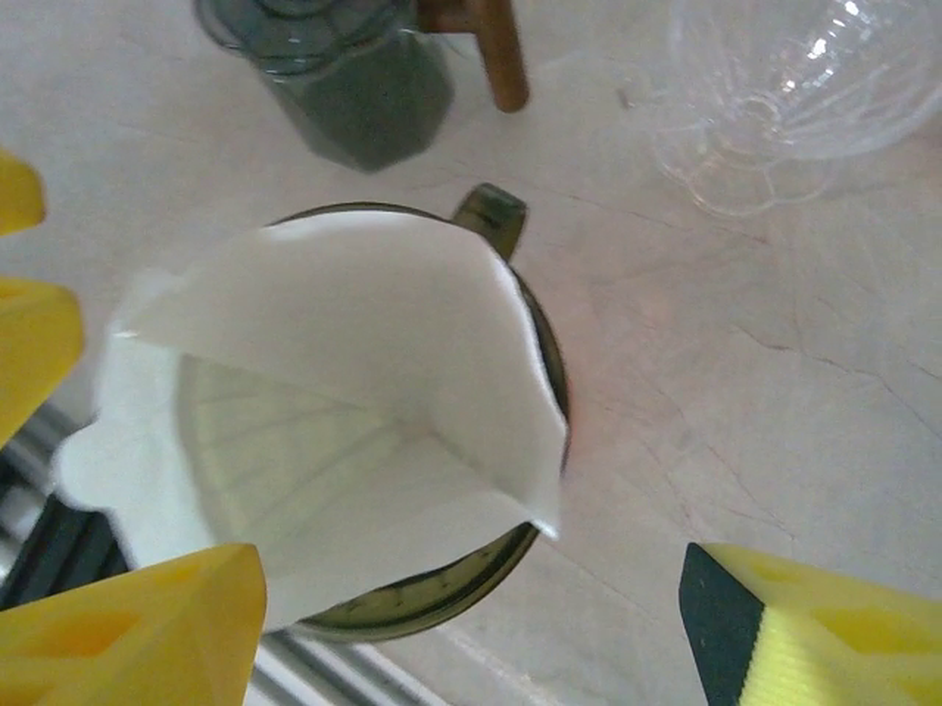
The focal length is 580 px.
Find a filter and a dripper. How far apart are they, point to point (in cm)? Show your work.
Filter: pixel (339, 368), depth: about 16.8 cm
Dripper: pixel (490, 211), depth: about 15.1 cm
Difference across the image: about 6.0 cm
Depth difference = 16.8 - 15.1 = 1.7 cm
Distance = sqrt(difference across the image^2 + depth difference^2) = sqrt(6.0^2 + 1.7^2) = 6.2 cm
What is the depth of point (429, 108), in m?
0.32
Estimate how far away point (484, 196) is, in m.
0.15
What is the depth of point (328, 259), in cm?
13.6
